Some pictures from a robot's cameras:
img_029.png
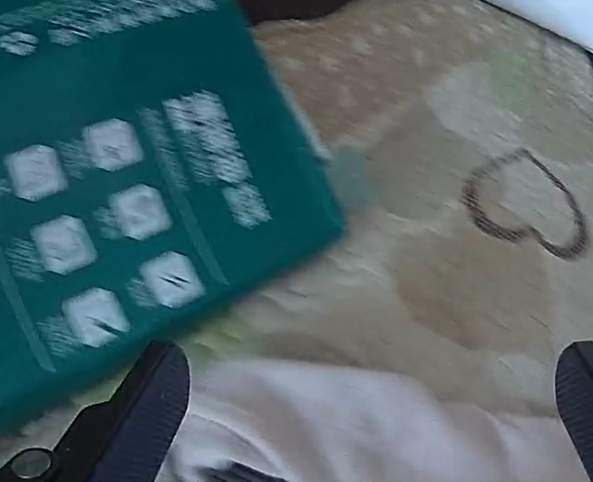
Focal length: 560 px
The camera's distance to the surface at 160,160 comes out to 254 millimeters.
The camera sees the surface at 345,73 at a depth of 387 millimeters.
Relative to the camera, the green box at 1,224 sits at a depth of 211 millimeters.
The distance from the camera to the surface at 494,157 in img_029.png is 432 millimeters.
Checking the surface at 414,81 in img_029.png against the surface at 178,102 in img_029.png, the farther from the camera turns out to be the surface at 414,81 in img_029.png.
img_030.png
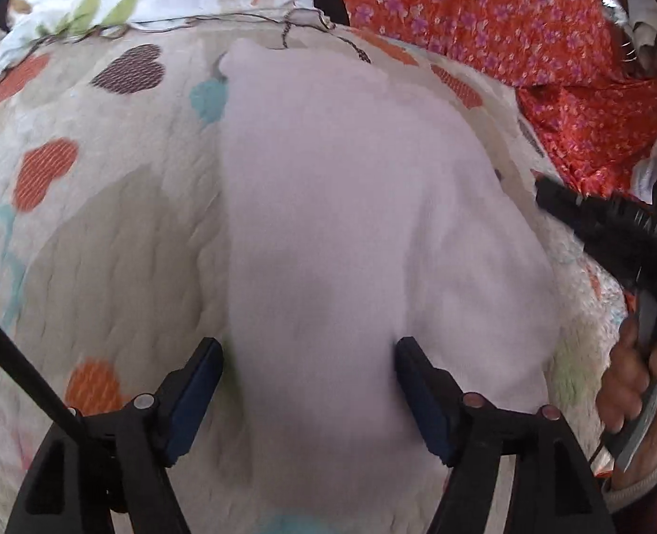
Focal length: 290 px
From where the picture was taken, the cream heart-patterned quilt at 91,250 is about 117 millimeters away.
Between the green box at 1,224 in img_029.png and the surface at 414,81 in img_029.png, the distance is 337 millimeters.
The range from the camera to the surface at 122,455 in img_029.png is 85 millimeters.
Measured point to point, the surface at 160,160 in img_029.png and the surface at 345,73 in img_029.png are 184 millimeters apart.
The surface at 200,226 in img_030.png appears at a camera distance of 143 millimeters.
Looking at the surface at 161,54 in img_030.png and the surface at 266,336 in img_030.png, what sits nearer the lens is the surface at 266,336 in img_030.png.
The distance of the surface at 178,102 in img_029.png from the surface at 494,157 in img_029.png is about 277 millimeters.
